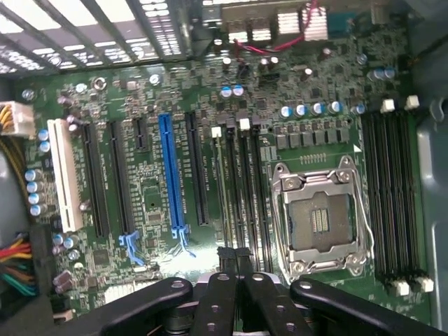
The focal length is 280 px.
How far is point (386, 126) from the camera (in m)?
0.227
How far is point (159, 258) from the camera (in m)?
0.227
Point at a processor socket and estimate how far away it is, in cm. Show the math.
Location: (321, 217)
Endpoints: (316, 171), (327, 270)
Apparent span = √((327 − 316)² + (270 − 171)²) = 100 px
Real span ≈ 8.4 cm
Distance = focal length × real span / apparent span = 280 × 8.4 / 100 = 23.5 cm
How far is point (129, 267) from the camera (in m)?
0.227
